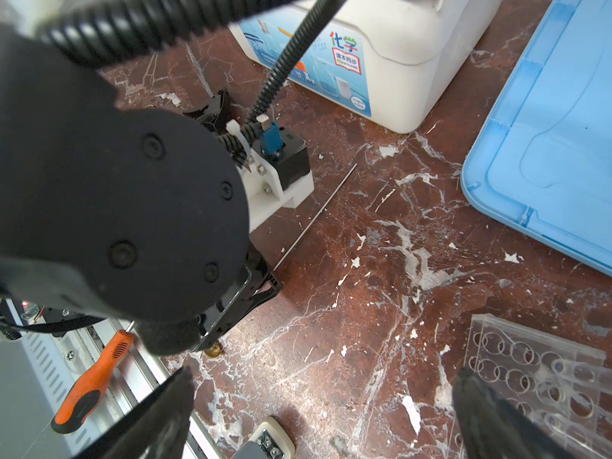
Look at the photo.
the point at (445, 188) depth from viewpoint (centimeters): 26.0
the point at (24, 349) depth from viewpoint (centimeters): 36.2
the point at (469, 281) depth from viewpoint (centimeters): 23.2
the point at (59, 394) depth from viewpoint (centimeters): 32.7
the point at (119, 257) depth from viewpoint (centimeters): 6.6
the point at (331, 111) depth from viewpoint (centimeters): 32.5
